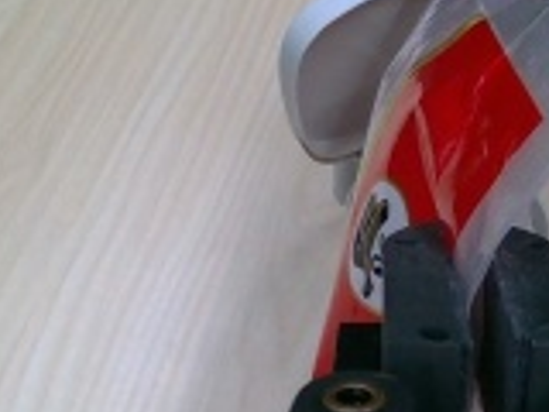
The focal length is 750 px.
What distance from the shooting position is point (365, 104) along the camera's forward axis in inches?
11.65

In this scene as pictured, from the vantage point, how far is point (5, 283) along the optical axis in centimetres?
41.5

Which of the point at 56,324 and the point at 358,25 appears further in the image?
the point at 56,324

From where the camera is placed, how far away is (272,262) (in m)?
0.403

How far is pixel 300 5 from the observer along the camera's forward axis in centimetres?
49.3

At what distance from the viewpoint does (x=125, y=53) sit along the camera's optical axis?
1.597ft

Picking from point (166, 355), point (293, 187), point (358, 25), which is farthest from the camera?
point (293, 187)

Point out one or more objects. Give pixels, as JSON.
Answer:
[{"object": "pouch", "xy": [468, 135]}, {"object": "film", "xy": [471, 266]}]

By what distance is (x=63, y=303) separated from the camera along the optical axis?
0.405 metres

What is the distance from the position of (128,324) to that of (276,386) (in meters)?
0.083

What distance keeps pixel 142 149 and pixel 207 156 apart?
0.123 feet

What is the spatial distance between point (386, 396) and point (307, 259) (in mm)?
328

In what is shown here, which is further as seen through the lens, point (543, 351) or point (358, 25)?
point (358, 25)

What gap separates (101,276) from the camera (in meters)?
0.410

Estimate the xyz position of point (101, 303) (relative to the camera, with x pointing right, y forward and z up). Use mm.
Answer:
(-87, 403, -52)

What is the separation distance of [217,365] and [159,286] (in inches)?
2.17

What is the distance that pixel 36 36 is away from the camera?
0.501m

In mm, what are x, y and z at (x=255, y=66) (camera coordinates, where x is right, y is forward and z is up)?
(-9, 471, 83)
